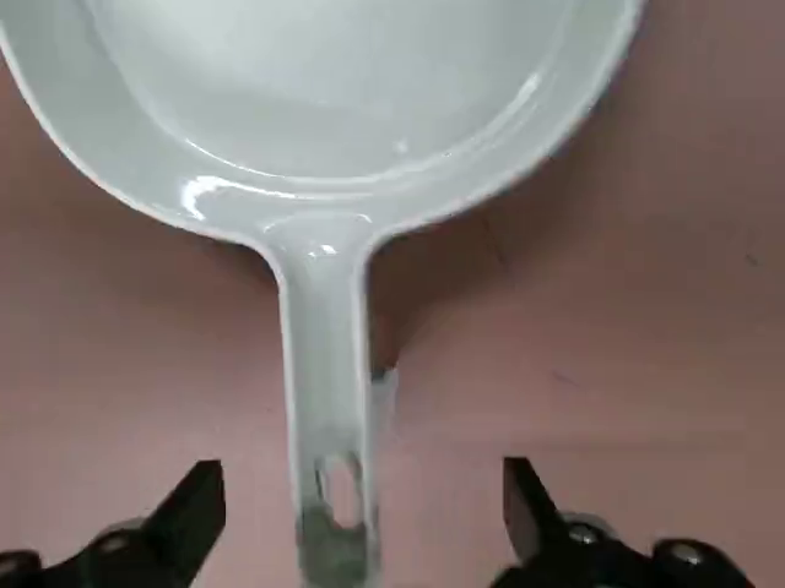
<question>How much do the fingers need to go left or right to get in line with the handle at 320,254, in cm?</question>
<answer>left by 2.0 cm</answer>
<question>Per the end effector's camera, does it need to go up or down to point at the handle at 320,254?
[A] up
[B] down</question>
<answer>[A] up</answer>
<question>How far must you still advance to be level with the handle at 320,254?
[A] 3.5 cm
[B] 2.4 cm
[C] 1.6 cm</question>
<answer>[A] 3.5 cm</answer>
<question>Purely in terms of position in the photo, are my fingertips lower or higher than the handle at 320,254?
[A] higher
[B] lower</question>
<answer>[B] lower</answer>
